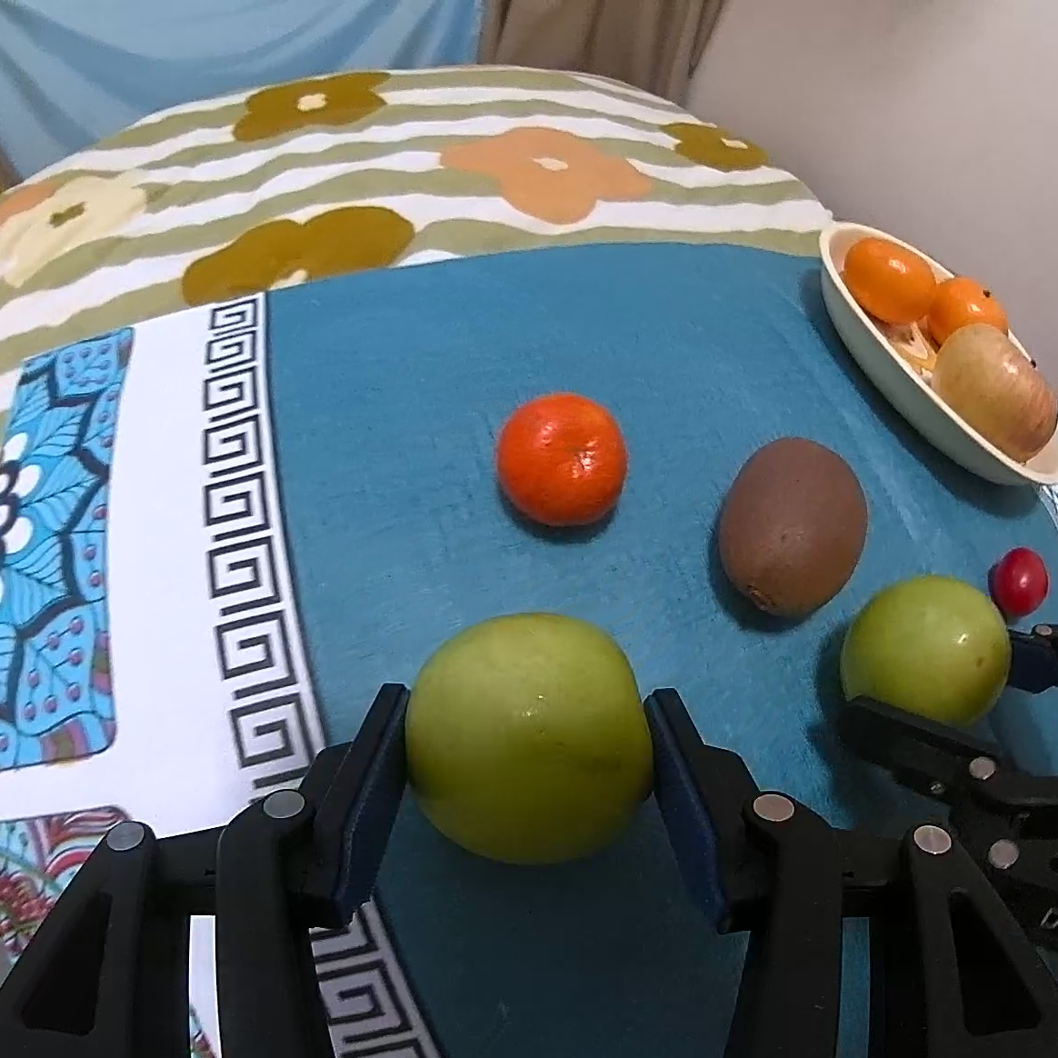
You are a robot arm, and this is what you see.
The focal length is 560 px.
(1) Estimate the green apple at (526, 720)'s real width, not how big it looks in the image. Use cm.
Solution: 4.4 centimeters
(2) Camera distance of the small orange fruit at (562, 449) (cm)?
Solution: 14.8 centimeters
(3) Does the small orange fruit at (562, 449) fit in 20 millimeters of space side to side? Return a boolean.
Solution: false
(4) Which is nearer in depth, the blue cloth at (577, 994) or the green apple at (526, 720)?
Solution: the green apple
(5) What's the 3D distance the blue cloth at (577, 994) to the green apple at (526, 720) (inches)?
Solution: 3.6 inches
